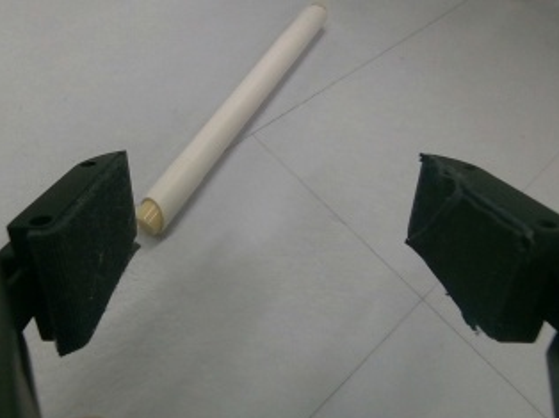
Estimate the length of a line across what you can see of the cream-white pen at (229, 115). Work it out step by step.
Actual size ≈ 1.2 cm
Opposite edges: (219, 108), (243, 126)
Size in pixels = √((243 - 219)² + (126 - 108)²) = 30 px
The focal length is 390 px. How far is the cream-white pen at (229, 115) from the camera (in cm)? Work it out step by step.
Depth = focal length × actual size / size in pixels = 390 × 1.2 / 30 = 15.6 cm
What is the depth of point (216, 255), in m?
0.138
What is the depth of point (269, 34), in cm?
19.8
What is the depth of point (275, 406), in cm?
11.6
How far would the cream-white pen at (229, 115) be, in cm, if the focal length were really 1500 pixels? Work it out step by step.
Depth = focal length × actual size / size in pixels = 1500 × 1.2 / 30 = 60.0 cm
